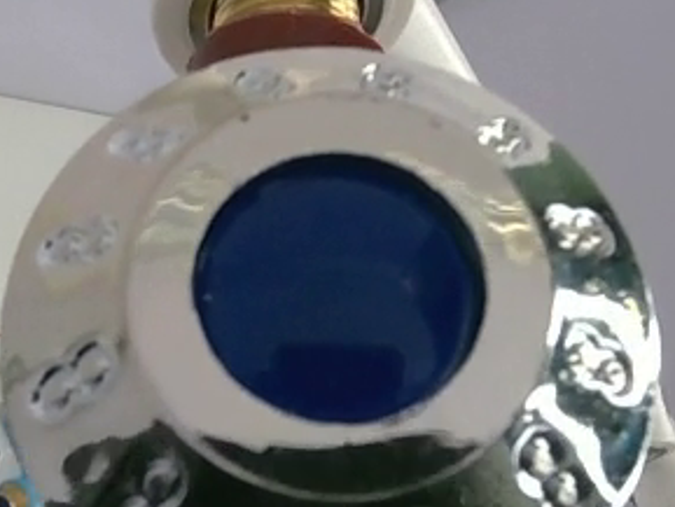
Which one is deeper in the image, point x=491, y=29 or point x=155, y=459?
point x=491, y=29
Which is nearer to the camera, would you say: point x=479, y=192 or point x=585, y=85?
point x=479, y=192
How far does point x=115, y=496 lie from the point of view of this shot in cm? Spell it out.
seven centimetres
